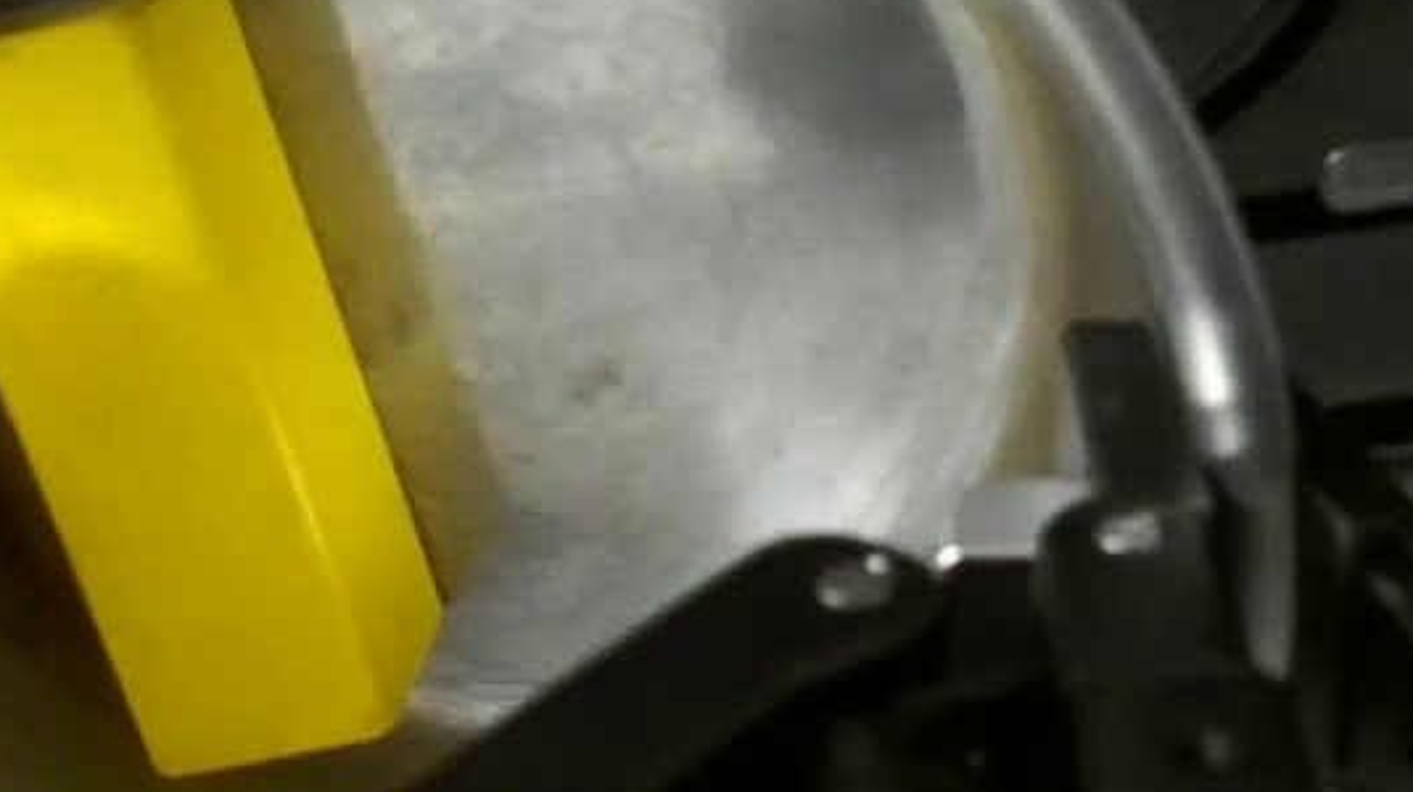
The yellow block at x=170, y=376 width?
about 3.5 centimeters
